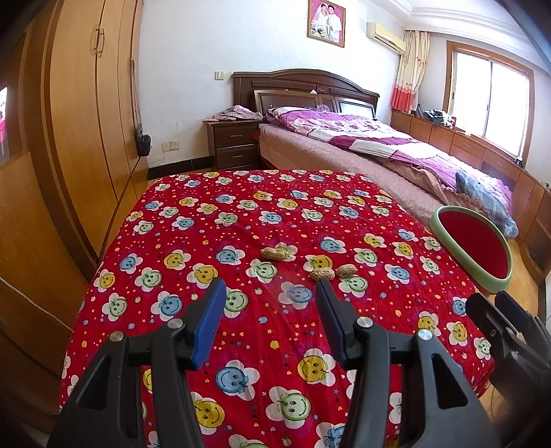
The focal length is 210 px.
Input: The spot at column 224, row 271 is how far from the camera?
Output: roughly 24.9 cm
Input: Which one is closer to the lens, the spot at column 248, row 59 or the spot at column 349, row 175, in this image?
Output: the spot at column 349, row 175
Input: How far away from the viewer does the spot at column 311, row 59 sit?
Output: roughly 181.3 cm
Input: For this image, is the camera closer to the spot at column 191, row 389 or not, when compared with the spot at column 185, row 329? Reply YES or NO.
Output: NO
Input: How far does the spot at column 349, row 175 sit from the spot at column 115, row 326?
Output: roughly 58.3 cm
